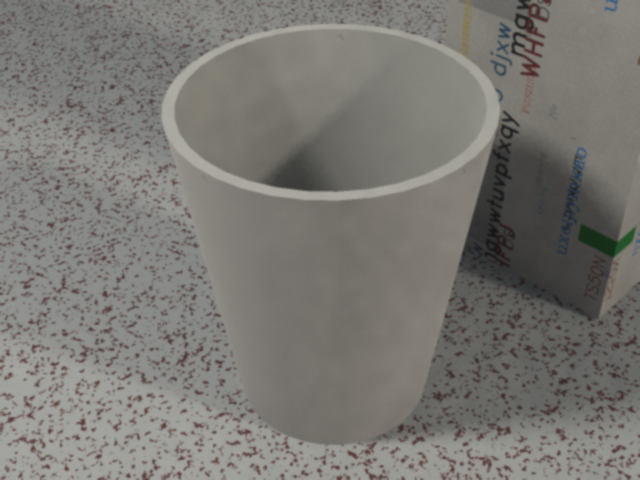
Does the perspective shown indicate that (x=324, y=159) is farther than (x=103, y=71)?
No

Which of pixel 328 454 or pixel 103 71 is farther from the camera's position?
pixel 103 71

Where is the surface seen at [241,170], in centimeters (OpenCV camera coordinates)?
(-2.2, -2.0, 25.6)

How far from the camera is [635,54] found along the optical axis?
0.781ft

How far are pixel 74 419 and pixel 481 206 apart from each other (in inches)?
5.85

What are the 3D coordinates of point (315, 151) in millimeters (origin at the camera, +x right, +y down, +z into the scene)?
(-1, -26, 266)

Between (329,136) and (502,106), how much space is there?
0.188 feet

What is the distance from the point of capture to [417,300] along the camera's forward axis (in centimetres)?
22.1

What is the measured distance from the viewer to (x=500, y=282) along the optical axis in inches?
12.14

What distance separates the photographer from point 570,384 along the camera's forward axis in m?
0.273

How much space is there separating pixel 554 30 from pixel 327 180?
0.078 metres

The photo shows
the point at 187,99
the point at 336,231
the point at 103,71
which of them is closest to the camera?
the point at 336,231

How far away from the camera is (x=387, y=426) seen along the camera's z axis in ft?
0.846

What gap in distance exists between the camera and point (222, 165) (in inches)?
9.78

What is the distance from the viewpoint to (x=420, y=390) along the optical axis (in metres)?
0.263

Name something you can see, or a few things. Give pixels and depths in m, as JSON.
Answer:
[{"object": "cup", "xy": [332, 260], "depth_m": 0.200}]

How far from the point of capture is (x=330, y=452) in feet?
0.836

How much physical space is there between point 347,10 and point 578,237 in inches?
9.24
